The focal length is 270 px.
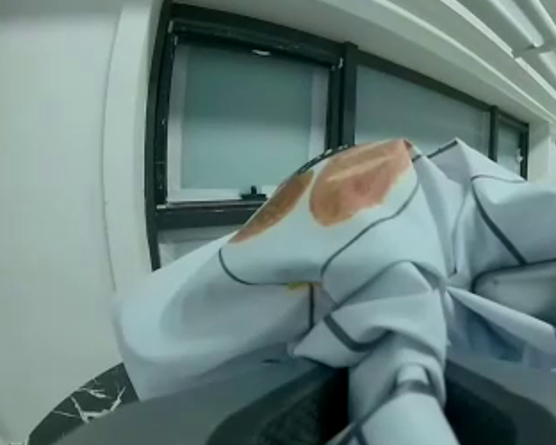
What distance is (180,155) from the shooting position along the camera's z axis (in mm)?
1163

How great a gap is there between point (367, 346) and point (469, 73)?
74.87 inches

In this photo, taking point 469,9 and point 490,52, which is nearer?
point 469,9

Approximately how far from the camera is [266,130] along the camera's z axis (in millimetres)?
1260

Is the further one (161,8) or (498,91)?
(498,91)

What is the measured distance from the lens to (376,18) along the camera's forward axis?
96.9 cm

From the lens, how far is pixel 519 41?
3.218 ft

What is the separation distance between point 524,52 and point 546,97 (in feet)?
3.947

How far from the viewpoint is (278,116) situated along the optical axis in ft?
4.141

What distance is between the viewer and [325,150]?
54.05 inches

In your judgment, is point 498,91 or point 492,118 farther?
point 492,118

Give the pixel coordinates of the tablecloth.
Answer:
(389, 417)

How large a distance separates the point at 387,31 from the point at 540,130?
8.321ft

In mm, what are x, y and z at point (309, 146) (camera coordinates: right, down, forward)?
(146, -384, 1344)

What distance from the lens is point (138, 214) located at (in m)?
0.905

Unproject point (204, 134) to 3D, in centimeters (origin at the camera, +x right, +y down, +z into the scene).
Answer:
(-32.9, -37.0, 117.7)

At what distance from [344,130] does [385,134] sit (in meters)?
0.343

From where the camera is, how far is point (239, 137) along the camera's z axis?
4.025 feet
